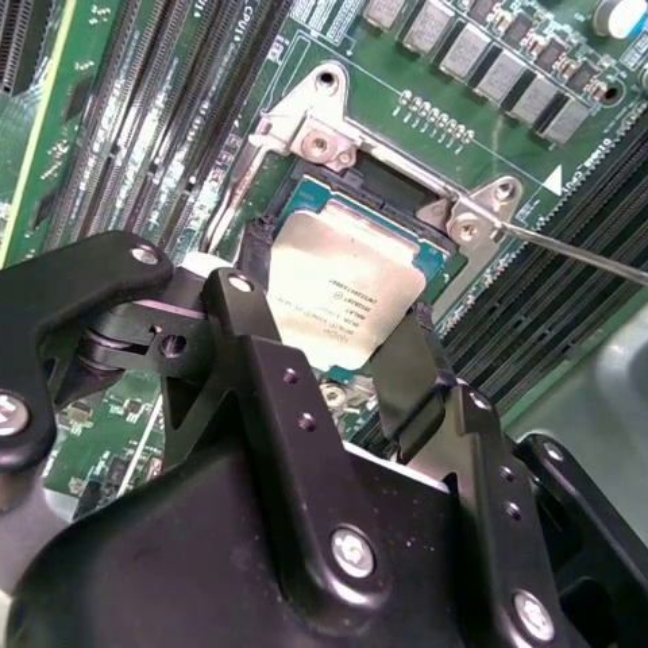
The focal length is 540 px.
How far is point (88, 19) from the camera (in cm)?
10.2
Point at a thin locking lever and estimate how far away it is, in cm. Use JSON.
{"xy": [617, 265], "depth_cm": 10.9}
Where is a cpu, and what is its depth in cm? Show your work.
Position in the image: (343, 296)
Endpoints: (270, 247), (401, 318)
Size in the image = √((401 - 270)² + (318 - 247)²) = 149 px
Physical size ≈ 4.2 cm
Depth = focal length · physical size / size in the image = 540 · 4.2 / 149 = 15.2 cm
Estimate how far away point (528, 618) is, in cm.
6.7
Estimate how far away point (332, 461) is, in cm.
7.4
